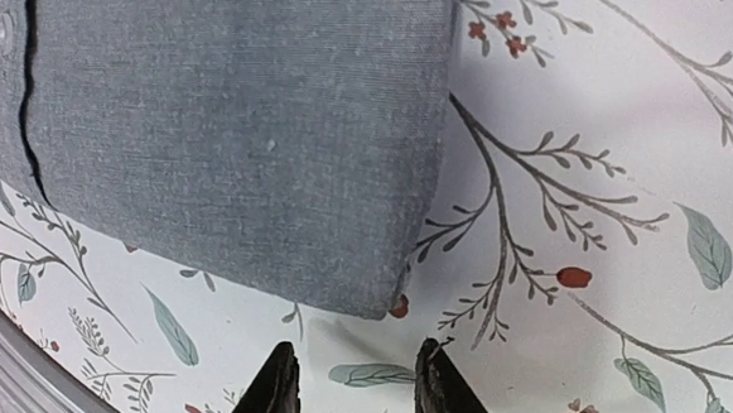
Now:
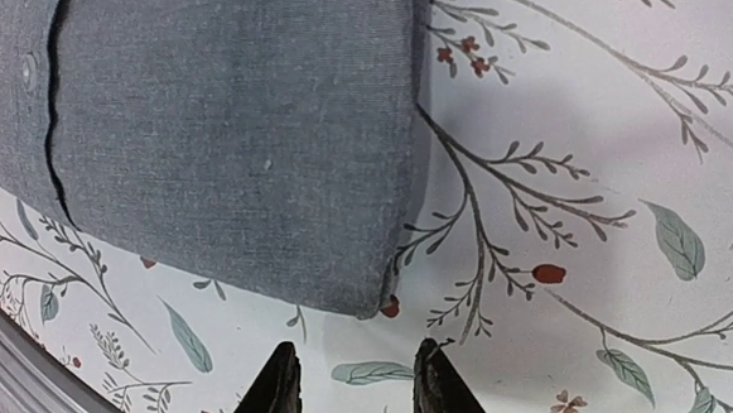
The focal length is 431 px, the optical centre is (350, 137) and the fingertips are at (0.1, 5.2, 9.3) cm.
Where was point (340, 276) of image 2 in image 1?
[348, 274]
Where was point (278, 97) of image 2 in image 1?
[287, 68]
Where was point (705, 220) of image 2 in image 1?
out of view
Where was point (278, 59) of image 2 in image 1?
[289, 24]
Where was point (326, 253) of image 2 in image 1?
[334, 248]
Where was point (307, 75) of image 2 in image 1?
[323, 43]
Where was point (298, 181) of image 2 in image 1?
[305, 165]
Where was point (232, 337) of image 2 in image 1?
[221, 331]
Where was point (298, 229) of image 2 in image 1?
[302, 219]
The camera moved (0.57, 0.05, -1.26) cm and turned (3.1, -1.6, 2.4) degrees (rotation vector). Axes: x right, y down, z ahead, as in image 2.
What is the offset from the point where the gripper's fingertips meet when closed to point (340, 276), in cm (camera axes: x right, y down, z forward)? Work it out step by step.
In image 1: (348, 274)
Lens distortion: small
Without the rotation = (348, 274) rotated by (-3.1, 1.6, -2.4) degrees = (366, 300)
Parallax in x = 366 - 340 = 26 px
Pixels from centre = 366 - 350 = 16 px
Depth = (focal length * move right - pixels from centre * move ahead) / parallax = (431 * 0.57 - 16 * (-1.26)) / 26 = (245.67 - (-20.16)) / 26 = 265.83 / 26 = 10.2 cm
Right of the camera = (x - centre x) * depth / focal length = (340 - 350) * 10.2 / 431 = -0.2 cm
Down from the camera = (y - centre y) * depth / focal length = (276 - 137) * 10.2 / 431 = 3.3 cm
Offset = (right, down, depth) - fingertips = (-0.2, 3.3, 10.2) - (0.1, 5.2, 9.3) = (-0.3, -1.9, 0.9) cm
Between the fingers? no
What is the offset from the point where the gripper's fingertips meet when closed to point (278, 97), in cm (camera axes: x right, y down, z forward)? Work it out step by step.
In image 1: (287, 68)
Lens distortion: small
Without the rotation = (287, 68) rotated by (-3.1, 1.6, -2.4) degrees = (297, 94)
Parallax in x = 297 - 278 = 19 px
Pixels from centre = 297 - 350 = -53 px
Depth = (focal length * move right - pixels from centre * move ahead) / parallax = (431 * 0.57 - (-53) * (-1.26)) / 19 = (245.67 - 66.78) / 19 = 178.89 / 19 = 9.4 cm
Right of the camera = (x - centre x) * depth / focal length = (278 - 350) * 9.4 / 431 = -1.6 cm
Down from the camera = (y - centre y) * depth / focal length = (97 - 137) * 9.4 / 431 = -0.9 cm
Offset = (right, down, depth) - fingertips = (-1.6, -0.9, 9.4) - (0.1, 5.2, 9.3) = (-1.7, -6.1, 0.1) cm
Between the fingers? no
